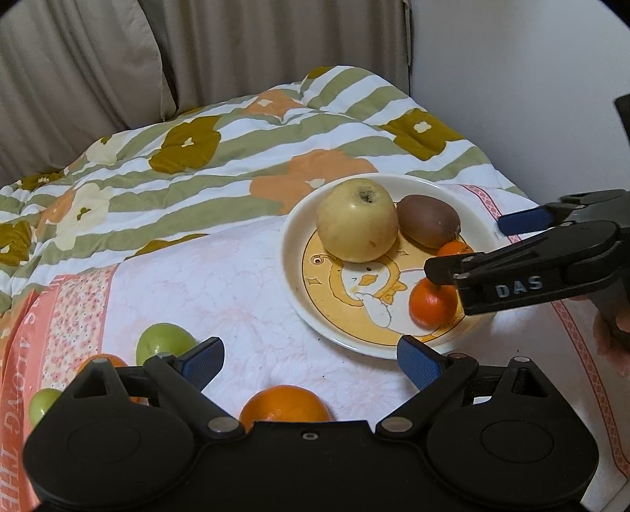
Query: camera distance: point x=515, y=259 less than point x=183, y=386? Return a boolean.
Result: False
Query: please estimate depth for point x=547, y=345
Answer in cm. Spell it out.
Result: Nineteen centimetres
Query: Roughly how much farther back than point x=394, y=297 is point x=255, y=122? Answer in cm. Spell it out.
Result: Fifty centimetres
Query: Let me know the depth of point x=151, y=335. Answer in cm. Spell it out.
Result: Nineteen centimetres
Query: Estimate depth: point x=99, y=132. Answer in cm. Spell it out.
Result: Ninety-four centimetres
